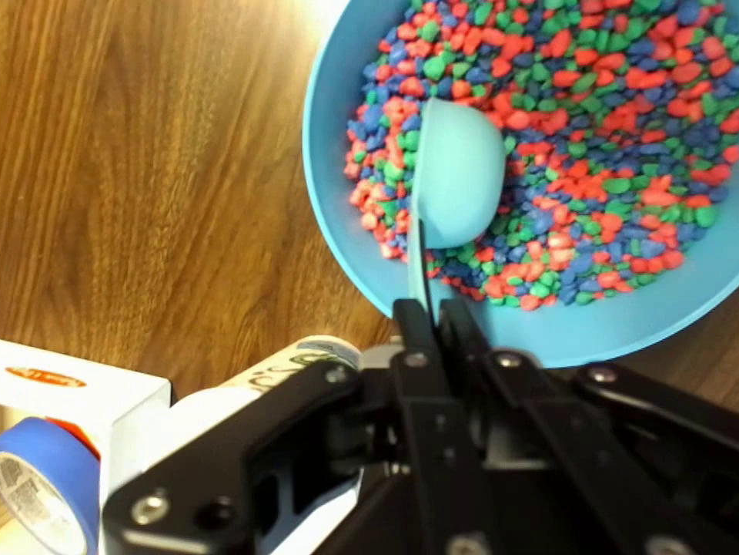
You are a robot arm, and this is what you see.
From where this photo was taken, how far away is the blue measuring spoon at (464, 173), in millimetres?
213 mm
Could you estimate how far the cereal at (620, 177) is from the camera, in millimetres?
235 mm
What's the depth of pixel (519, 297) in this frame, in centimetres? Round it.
26 cm
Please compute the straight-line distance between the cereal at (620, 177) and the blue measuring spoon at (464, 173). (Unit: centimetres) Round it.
7 cm
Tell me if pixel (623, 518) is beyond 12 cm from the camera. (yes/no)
no
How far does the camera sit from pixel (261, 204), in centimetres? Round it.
30 cm
